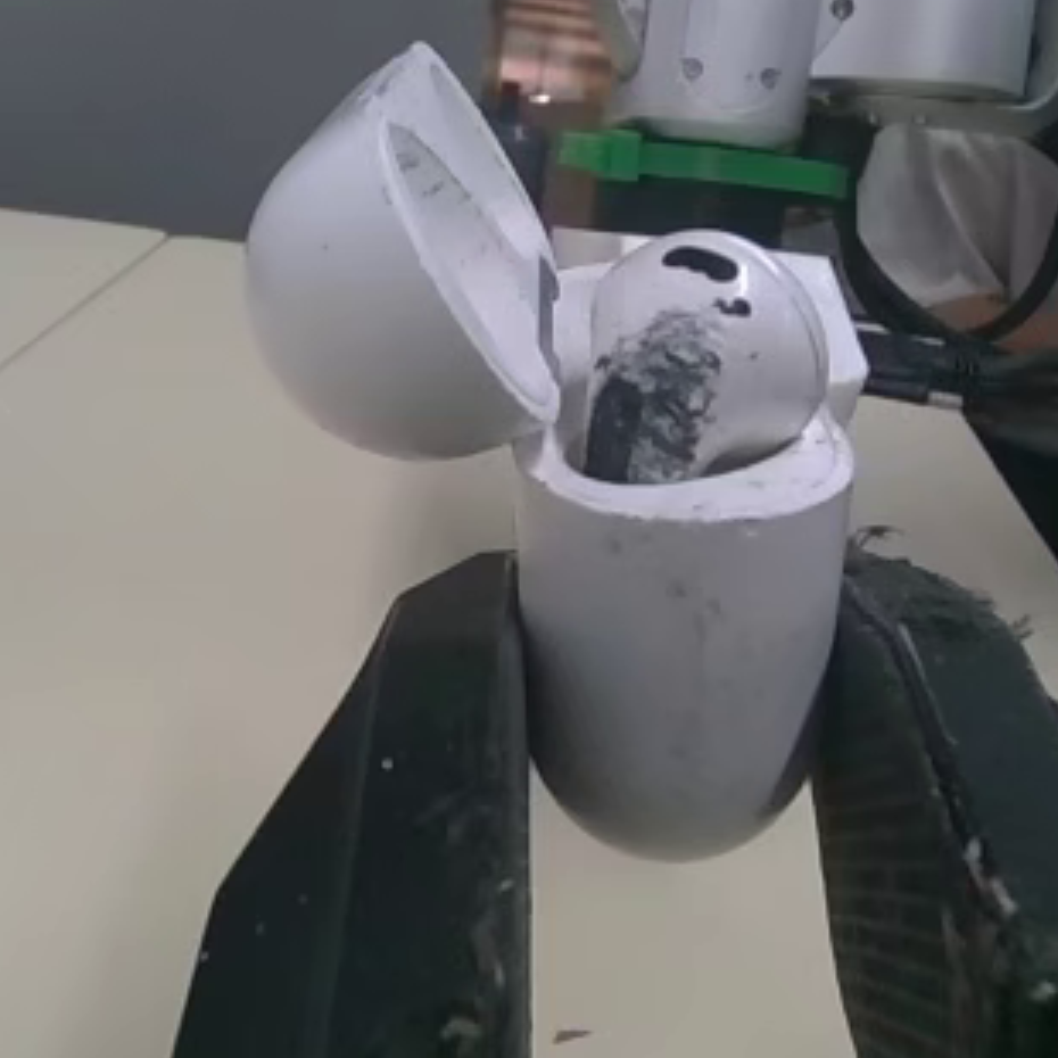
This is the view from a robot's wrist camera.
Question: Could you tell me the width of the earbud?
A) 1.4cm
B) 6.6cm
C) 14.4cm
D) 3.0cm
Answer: A

